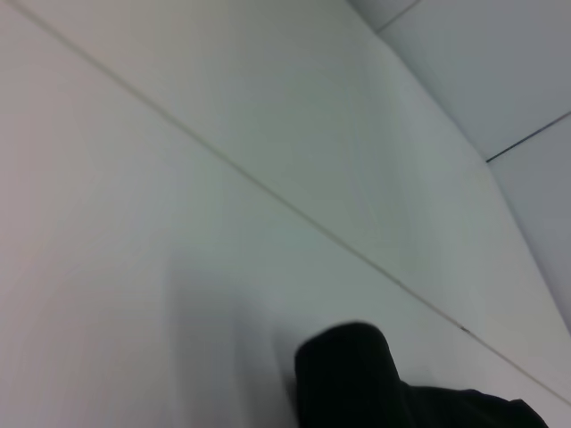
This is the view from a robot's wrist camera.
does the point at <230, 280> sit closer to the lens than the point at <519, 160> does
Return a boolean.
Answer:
true
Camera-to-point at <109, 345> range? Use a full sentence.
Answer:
The depth of the point at <109, 345> is 19.1 cm.
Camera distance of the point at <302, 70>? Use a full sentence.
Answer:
The point at <302, 70> has a depth from the camera of 51.2 cm.
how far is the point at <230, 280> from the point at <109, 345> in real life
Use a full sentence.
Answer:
Between the point at <109, 345> and the point at <230, 280>, the distance is 8.2 cm.
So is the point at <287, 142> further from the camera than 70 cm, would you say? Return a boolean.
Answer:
false
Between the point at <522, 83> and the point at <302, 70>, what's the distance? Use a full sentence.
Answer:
The real-world distance between the point at <522, 83> and the point at <302, 70> is approximately 58.1 cm.
